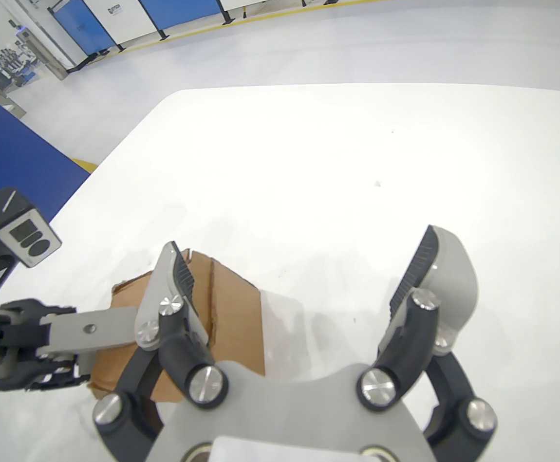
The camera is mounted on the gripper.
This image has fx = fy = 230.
From the camera, how far is the carton at pixel x=234, y=313?
A) 0.355 meters
B) 0.172 meters
Answer:
B
Which is at less depth: pixel x=525, y=422 or pixel x=278, y=52?
A) pixel x=278, y=52
B) pixel x=525, y=422
Answer:
B
What's the straight distance from pixel x=278, y=52 over to the carton at pixel x=234, y=313?
A) 19.365 meters
B) 9.932 meters
C) 5.094 meters
D) 2.613 meters
Answer:
D
What's the range from the camera to pixel x=360, y=197?
A) 0.112 meters
B) 0.242 meters
C) 0.052 meters
D) 0.523 meters
Answer:
B
So how far away from us is pixel x=346, y=312 in this picture?
A) 1.109 meters
B) 0.191 meters
C) 0.343 meters
D) 0.617 meters
Answer:
B
